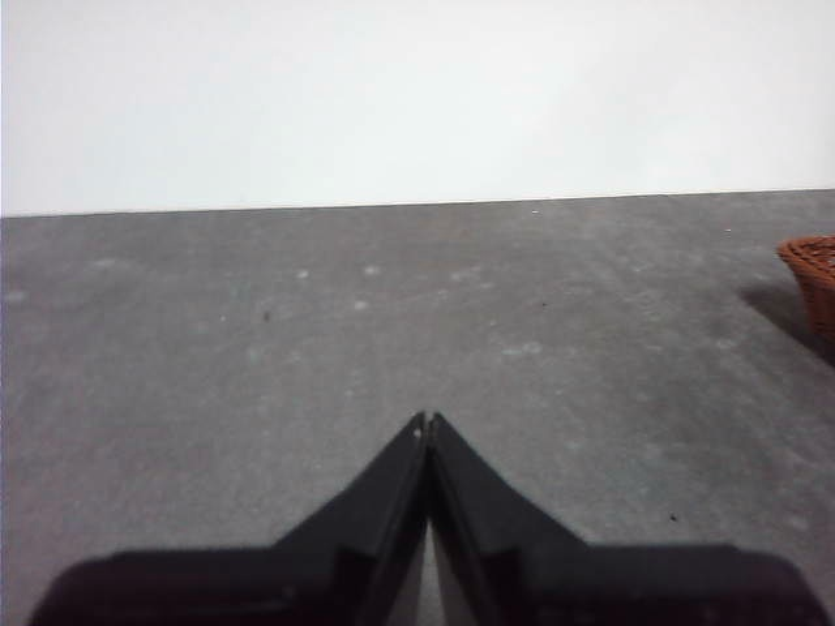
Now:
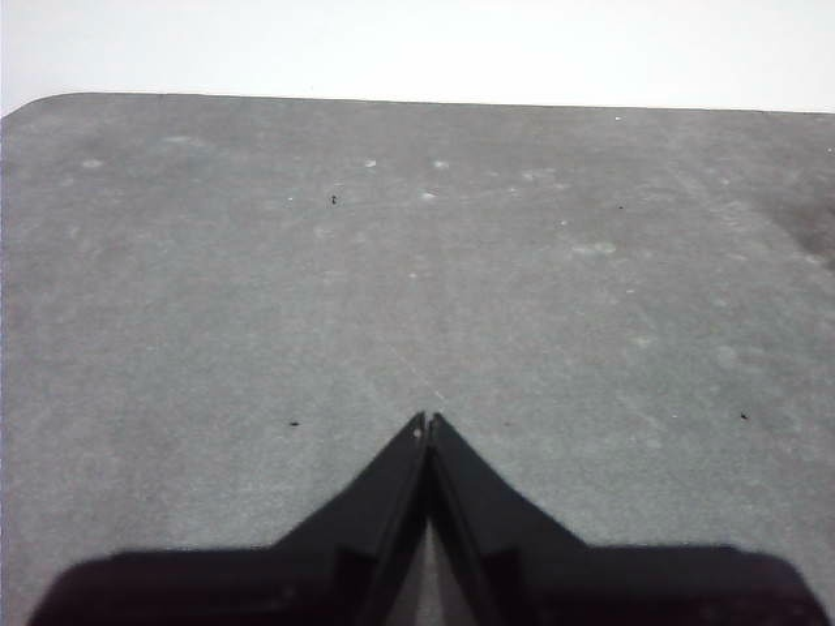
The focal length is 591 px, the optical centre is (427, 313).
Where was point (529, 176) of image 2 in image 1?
[456, 277]
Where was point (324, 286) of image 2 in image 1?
[259, 414]
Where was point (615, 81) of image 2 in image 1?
[529, 178]
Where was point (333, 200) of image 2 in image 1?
[266, 317]
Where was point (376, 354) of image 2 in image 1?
[315, 486]
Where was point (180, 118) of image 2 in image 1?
[107, 238]
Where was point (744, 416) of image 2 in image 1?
[673, 518]
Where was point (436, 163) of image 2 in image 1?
[367, 270]
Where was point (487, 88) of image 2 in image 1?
[411, 189]
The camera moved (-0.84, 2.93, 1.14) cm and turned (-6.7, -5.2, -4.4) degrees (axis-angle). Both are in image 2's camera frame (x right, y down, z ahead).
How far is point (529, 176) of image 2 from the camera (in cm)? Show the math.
In image 1: (456, 277)
Lens distortion: small
With the camera's turn undone = (456, 277) rotated by (6.7, 5.2, 4.4) degrees = (516, 211)
Parallax in y = 211 − 176 = 35 px
Pixels from centre = 211 − 313 = -102 px
Depth = (focal length × move down − pixels from centre × move ahead) ÷ parallax = (591 × 2.93 − (-102) × 1.14) ÷ 35 = (1731.63 − (-116.28)) ÷ 35 = 1847.91 ÷ 35 = 52.8 cm
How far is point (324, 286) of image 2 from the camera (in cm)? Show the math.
In image 1: (259, 414)
Lens distortion: small
With the camera's turn undone = (259, 414) rotated by (6.7, 5.2, 4.4) degrees = (313, 332)
Parallax in y = 332 − 286 = 46 px
Pixels from centre = 332 − 313 = 19 px
Depth = (focal length × move down − pixels from centre × move ahead) ÷ parallax = (591 × 2.93 − 19 × 1.14) ÷ 46 = (1731.63 − 21.66) ÷ 46 = 1709.97 ÷ 46 = 37.2 cm
